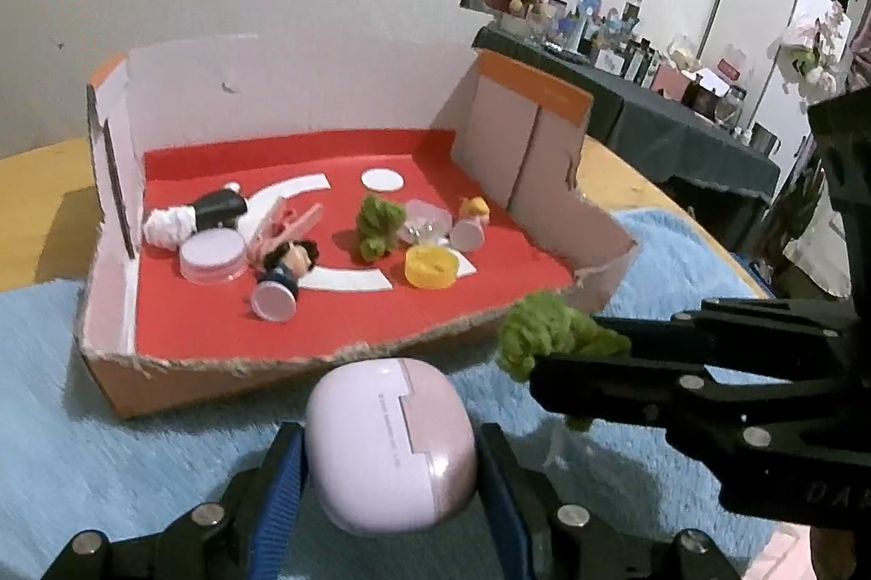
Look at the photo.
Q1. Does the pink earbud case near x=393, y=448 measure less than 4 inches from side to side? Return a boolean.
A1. true

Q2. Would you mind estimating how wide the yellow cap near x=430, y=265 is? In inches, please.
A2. 1.2 inches

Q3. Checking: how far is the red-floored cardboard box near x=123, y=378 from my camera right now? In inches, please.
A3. 5.3 inches

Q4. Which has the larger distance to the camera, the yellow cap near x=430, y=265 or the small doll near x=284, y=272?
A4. the yellow cap

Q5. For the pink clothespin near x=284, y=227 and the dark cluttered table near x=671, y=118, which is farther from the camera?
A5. the dark cluttered table

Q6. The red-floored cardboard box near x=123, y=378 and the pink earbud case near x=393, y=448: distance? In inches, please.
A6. 4.0 inches

